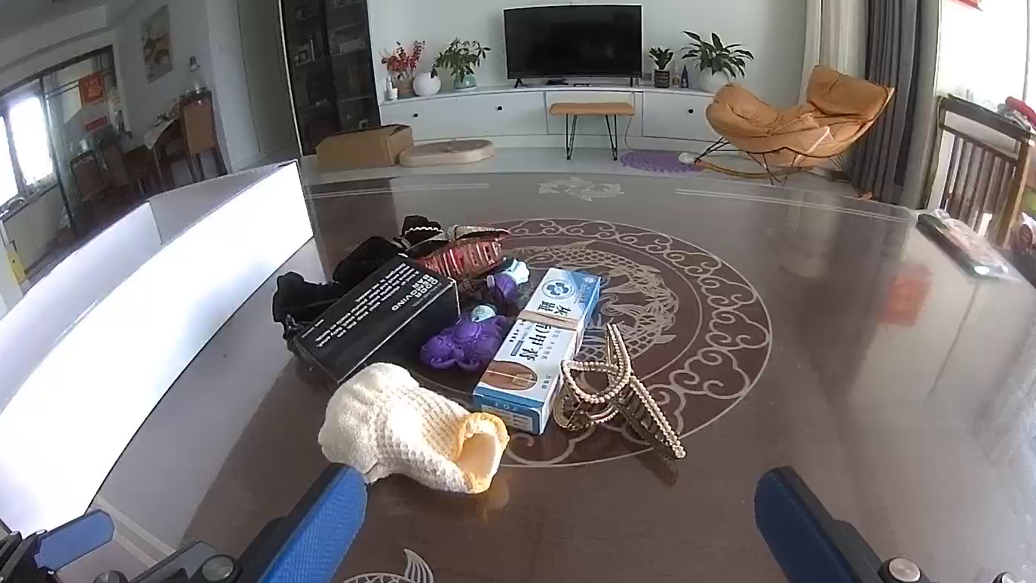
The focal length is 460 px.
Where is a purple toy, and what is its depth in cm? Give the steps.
Position in the image: (467, 345)
Endpoints: (426, 342), (501, 344)
Size in pixels = sqrt((501 - 426)**2 + (344 - 342)**2) = 75 px
Physical size ~ 5.1 cm
Distance = focal length * physical size / size in pixels = 460 * 5.1 / 75 = 31.3 cm
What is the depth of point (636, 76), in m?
2.627
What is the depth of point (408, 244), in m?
0.392
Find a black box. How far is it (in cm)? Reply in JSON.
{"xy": [391, 311], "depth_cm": 29.3}
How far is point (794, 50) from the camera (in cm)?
227.9
